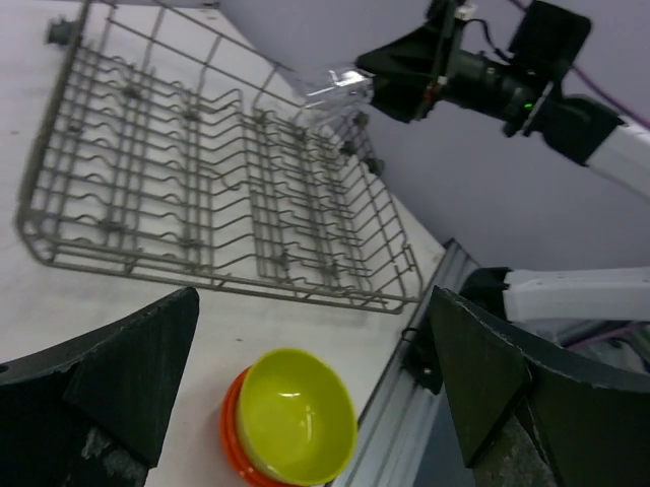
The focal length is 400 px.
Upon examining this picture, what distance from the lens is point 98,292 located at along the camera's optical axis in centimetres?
37.5

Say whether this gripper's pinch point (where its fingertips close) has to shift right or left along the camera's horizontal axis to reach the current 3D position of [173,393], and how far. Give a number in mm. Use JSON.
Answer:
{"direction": "left", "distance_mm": 42}

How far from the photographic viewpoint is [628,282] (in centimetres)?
44.5

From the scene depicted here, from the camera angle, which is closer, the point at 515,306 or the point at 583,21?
the point at 583,21

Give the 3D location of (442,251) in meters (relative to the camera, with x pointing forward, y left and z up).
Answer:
(0.825, -0.231, -0.009)

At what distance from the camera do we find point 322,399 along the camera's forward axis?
38.5cm

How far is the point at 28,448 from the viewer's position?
64 millimetres

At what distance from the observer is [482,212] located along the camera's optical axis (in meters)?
0.815

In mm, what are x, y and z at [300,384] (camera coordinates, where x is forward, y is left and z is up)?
(390, 31, -135)

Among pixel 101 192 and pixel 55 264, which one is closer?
pixel 55 264

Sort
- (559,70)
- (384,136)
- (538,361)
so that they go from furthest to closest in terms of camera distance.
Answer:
(384,136)
(559,70)
(538,361)

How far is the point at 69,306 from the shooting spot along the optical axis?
354mm

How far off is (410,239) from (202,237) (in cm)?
42.9

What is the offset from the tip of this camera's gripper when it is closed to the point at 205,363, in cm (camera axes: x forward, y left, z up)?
(25.0, 11.9, -9.4)

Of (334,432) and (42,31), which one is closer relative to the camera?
(334,432)

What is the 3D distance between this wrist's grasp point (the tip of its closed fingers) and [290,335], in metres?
0.343

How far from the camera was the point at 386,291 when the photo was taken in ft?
2.071

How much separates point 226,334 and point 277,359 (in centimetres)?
9.0

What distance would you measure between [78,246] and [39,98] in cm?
22.5

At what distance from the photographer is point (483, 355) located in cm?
9.7

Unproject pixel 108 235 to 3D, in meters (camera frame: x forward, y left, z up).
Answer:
(0.407, 0.231, 0.011)

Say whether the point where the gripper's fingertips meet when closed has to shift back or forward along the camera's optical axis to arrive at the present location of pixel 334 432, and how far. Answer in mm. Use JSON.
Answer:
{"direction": "forward", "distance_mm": 215}

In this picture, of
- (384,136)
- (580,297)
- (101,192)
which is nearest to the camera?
(101,192)

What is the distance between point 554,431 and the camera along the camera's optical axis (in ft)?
0.222

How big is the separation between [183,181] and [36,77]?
203mm

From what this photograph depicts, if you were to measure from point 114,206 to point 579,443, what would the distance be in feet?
1.521

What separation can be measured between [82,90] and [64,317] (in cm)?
30.2
